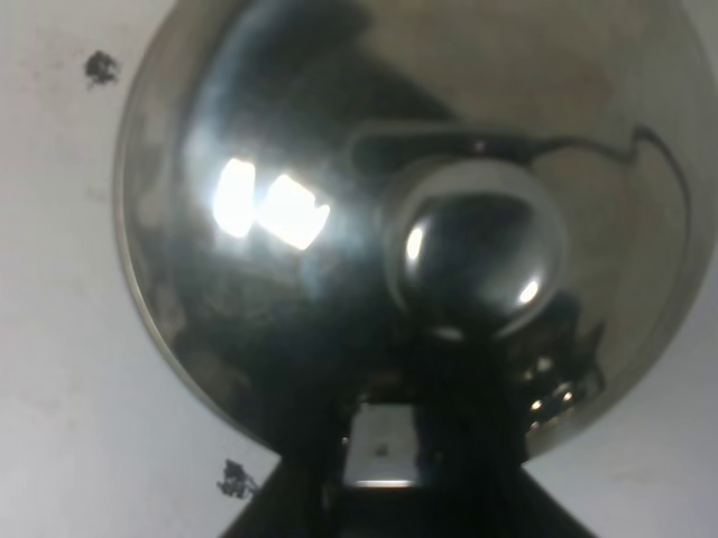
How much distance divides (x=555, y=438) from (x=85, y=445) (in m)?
0.12

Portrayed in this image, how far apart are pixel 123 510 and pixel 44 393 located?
35 mm

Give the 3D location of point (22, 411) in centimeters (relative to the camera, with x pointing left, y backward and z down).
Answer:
(8.2, -16.7, 3.4)

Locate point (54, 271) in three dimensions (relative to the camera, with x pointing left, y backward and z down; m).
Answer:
(0.075, -0.167, 0.000)

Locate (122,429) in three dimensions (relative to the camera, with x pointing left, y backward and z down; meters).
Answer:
(0.059, -0.170, 0.039)

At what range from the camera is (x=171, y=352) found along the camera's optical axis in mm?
170

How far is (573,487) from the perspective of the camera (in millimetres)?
185

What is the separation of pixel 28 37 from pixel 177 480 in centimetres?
11.4

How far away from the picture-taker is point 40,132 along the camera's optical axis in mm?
166

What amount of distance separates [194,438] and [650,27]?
15.9 centimetres

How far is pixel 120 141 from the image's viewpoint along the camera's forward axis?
16.8cm

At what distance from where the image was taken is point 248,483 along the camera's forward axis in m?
0.17

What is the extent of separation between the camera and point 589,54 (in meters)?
0.18

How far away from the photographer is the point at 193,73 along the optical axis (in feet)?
0.55

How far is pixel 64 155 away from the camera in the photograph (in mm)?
167

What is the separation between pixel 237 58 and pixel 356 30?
3.0 centimetres

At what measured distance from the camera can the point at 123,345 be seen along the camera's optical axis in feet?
0.56

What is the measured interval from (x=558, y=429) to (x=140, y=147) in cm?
12.9
